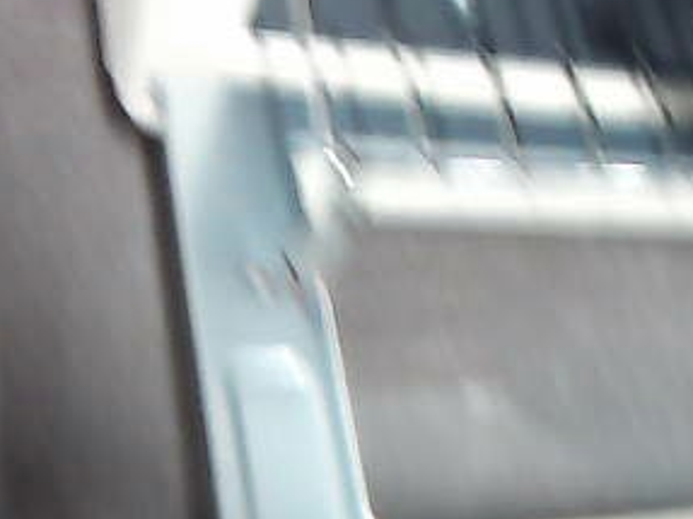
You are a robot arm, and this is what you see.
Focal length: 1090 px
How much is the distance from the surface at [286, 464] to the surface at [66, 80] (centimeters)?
14.6 cm
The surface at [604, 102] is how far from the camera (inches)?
12.7 in
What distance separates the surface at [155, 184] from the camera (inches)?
12.6 in
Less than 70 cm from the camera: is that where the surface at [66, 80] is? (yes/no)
Yes
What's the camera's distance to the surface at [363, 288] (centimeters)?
32.3 cm
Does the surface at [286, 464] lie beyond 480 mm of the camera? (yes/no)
No
